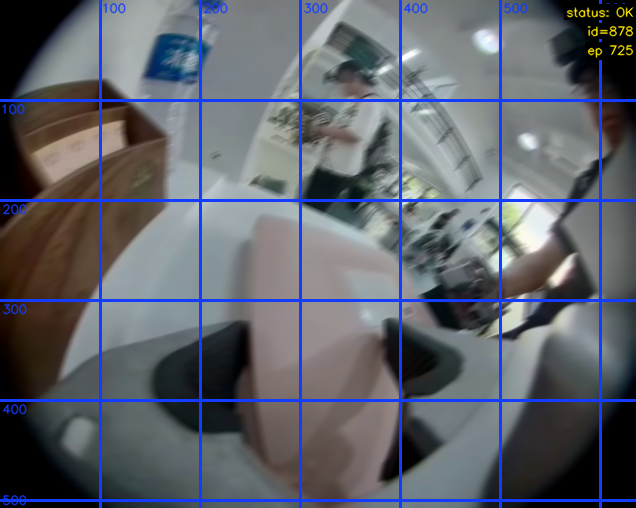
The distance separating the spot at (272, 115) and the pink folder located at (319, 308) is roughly 51.0 inches.
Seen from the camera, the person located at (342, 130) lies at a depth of 30.9 inches.
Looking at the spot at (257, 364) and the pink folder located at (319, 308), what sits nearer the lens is the spot at (257, 364).
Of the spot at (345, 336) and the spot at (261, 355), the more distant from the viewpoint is the spot at (345, 336).
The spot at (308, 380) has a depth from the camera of 2.7 inches.
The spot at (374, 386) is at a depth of 3.0 inches.
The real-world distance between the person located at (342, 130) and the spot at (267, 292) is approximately 42.1 inches.
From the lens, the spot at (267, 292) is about 3.6 inches away.
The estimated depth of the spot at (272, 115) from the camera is 32.7 inches.
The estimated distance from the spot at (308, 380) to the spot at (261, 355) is 1.2 inches.
